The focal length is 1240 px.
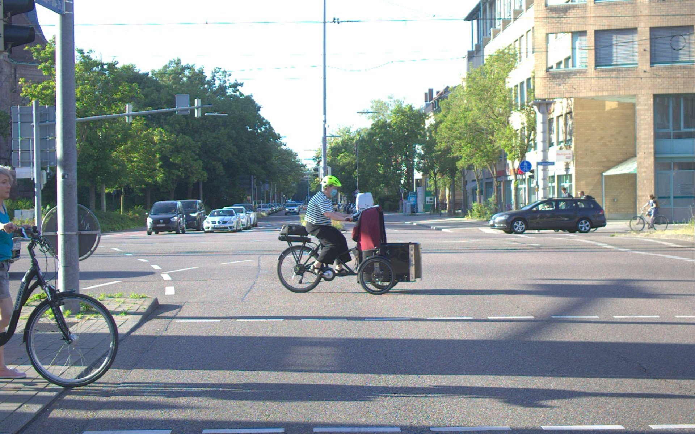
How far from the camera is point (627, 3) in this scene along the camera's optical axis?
6553 cm

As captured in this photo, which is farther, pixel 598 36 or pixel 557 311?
pixel 598 36

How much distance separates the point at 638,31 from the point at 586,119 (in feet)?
38.6

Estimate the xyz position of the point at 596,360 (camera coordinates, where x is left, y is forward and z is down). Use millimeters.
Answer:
(-2185, 10774, 1273)

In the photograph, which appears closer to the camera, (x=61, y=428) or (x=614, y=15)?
(x=61, y=428)

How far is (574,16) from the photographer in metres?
66.7

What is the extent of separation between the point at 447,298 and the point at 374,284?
134 centimetres

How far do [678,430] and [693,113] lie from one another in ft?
197

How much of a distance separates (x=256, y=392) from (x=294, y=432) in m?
1.45

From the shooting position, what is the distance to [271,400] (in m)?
8.88

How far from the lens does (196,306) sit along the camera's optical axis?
15.6m

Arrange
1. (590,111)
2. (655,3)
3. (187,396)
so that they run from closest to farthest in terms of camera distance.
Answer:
(187,396) → (655,3) → (590,111)

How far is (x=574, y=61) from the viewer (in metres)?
79.5

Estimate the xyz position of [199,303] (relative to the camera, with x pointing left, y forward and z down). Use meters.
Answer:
(1.90, 16.15, 1.17)

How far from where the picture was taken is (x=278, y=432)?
780 centimetres

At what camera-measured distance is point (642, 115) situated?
76.8 meters

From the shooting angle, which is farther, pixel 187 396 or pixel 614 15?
pixel 614 15

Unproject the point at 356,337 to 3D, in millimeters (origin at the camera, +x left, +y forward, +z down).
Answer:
(-115, 12398, 1244)

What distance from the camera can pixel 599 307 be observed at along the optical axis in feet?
49.4

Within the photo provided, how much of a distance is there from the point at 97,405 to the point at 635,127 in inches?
2798

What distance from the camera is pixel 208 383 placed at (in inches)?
380

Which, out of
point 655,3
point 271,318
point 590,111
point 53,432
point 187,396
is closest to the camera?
point 53,432

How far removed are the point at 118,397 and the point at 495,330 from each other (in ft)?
16.4
